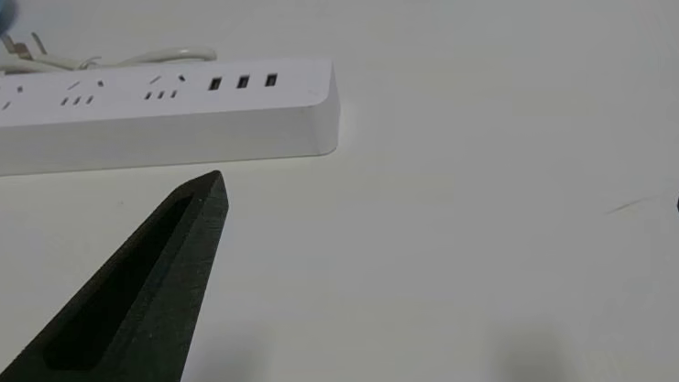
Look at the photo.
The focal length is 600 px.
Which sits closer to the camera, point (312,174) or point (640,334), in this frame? point (640,334)
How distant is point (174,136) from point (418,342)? 160 millimetres
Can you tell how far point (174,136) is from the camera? 299 millimetres
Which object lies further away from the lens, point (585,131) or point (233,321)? point (585,131)
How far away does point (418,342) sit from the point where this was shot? 211 millimetres
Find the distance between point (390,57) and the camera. 365 millimetres
